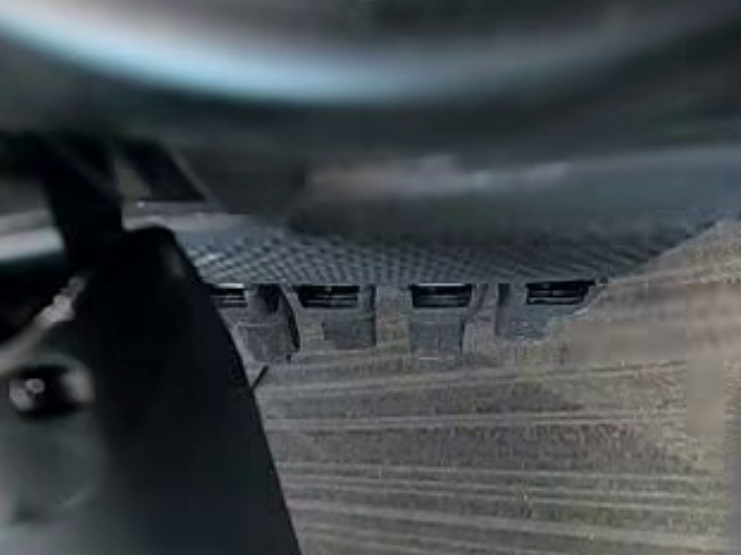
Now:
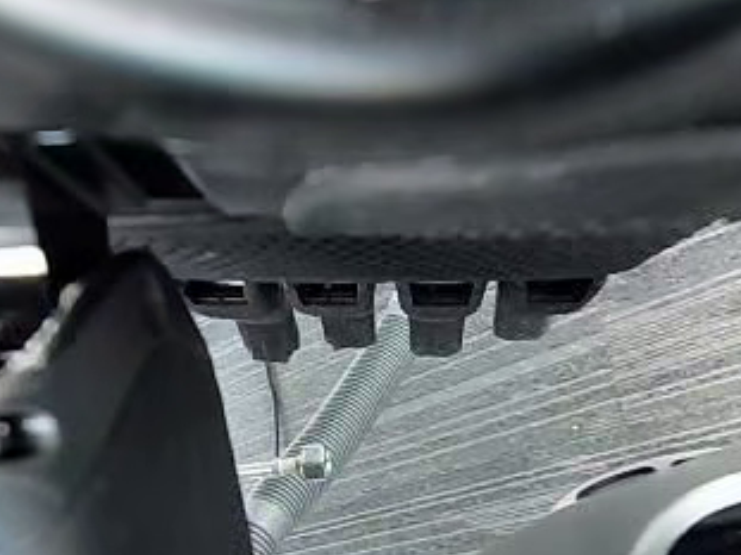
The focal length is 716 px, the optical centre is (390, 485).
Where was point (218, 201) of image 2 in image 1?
on the gripper
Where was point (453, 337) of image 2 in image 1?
on the gripper
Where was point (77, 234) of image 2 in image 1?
on the gripper
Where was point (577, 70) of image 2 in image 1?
on the gripper
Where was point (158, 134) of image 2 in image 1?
on the gripper
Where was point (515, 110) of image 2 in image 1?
on the gripper
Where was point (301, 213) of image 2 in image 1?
on the gripper
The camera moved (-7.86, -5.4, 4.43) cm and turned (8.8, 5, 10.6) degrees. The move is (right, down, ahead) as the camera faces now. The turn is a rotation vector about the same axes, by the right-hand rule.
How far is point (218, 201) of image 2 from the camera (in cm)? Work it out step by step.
Same point in image 1: it moves with the camera, so can't triangulate
Estimated depth ≈ 6.3 cm
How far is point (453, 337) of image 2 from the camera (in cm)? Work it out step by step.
Same point in image 1: it moves with the camera, so can't triangulate
Estimated depth ≈ 12.3 cm
